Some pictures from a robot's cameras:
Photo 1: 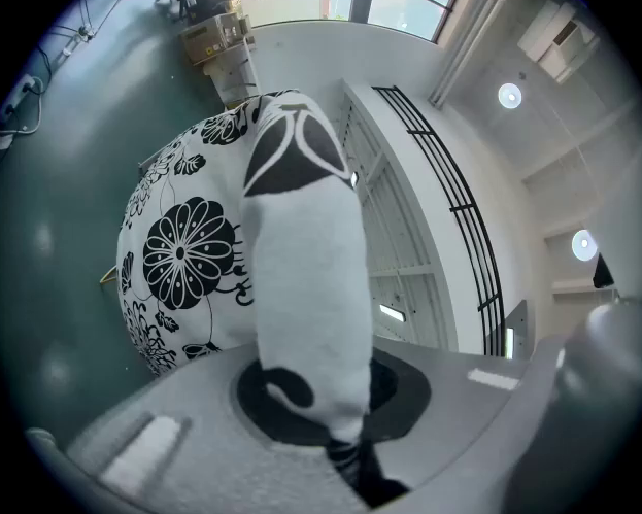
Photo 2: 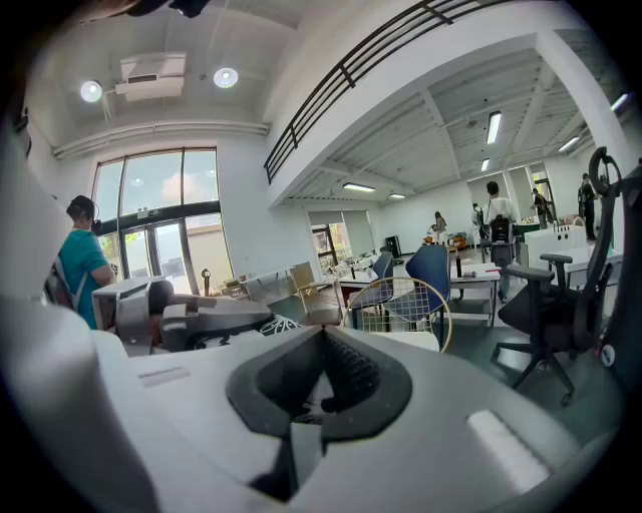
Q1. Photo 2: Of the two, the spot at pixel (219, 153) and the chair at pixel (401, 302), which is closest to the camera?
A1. chair at pixel (401, 302)

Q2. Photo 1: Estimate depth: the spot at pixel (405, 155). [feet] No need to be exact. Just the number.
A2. 6

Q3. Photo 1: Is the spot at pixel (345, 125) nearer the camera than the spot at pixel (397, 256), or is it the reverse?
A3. spot at pixel (397, 256)

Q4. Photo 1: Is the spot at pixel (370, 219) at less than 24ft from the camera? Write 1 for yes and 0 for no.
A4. 1

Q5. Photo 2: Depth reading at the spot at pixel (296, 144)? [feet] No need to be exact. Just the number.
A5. 8

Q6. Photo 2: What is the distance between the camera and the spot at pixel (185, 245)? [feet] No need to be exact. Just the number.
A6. 8

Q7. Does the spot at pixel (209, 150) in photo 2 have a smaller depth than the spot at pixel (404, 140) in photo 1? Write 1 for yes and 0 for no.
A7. 0

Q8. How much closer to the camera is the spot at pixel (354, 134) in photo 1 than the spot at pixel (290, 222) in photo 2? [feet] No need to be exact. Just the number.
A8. 3

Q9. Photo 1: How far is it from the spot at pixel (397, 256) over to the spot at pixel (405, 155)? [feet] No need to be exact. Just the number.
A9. 5

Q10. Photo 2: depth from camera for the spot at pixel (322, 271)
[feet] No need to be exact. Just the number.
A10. 14

